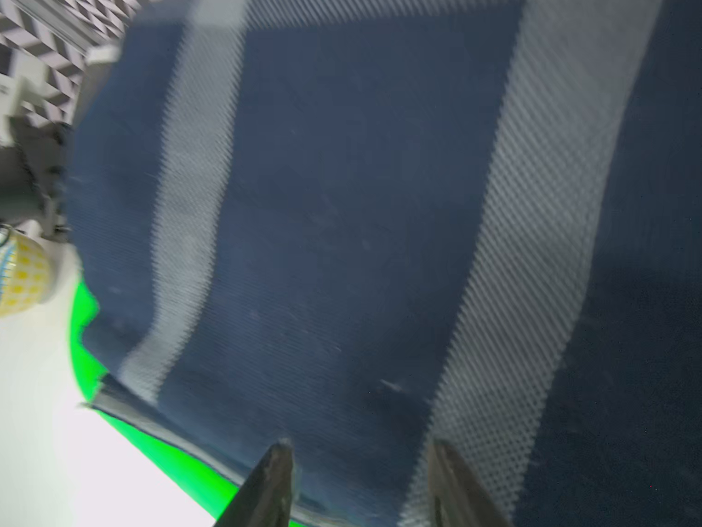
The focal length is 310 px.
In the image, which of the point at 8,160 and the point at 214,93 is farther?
the point at 8,160

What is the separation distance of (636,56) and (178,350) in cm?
18.0

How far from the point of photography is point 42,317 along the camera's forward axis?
0.373 metres

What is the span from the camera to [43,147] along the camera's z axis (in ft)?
0.771

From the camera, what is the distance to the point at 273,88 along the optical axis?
0.122m

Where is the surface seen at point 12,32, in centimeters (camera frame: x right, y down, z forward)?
(-53.3, -33.7, 44.8)

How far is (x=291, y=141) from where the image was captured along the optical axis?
0.392 feet

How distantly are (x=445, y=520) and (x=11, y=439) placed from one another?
54.7cm

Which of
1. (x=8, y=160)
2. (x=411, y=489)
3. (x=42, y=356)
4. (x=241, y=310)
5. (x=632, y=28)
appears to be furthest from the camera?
(x=42, y=356)

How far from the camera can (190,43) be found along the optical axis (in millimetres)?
135

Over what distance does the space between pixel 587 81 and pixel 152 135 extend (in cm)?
16.0

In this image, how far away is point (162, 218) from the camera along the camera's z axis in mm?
134

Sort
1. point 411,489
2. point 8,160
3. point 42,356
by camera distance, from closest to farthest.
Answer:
1. point 411,489
2. point 8,160
3. point 42,356

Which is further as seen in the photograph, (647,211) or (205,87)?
(205,87)

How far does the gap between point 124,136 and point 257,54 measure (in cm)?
7.3

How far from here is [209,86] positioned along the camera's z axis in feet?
0.430

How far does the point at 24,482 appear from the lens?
0.327 metres

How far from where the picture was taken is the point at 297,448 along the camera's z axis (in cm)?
11.6

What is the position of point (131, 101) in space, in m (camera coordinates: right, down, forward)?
(-0.104, -0.071, 0.138)

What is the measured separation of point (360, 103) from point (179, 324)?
11.7 cm

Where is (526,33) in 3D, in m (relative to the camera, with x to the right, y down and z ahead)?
(0.047, -0.059, 0.091)

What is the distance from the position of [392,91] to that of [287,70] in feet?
0.144
